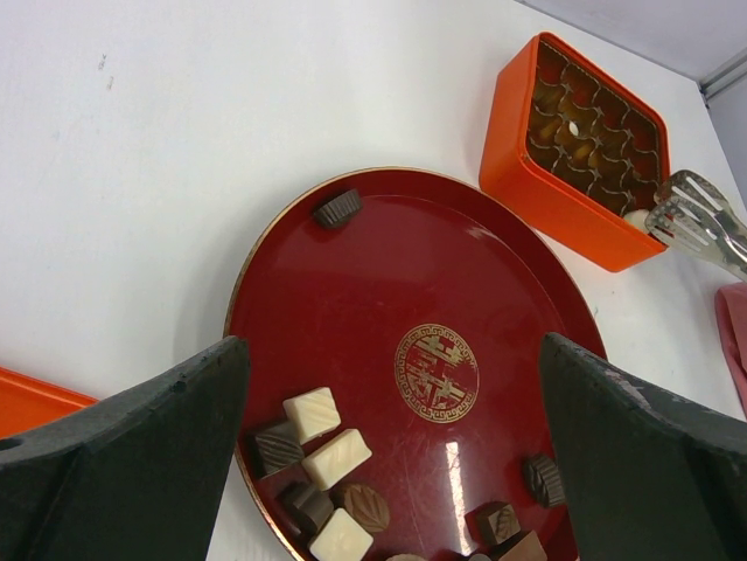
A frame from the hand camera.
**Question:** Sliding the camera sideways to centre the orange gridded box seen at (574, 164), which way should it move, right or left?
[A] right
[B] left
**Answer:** A

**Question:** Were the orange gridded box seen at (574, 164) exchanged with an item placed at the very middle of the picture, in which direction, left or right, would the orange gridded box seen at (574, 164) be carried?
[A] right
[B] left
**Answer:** B

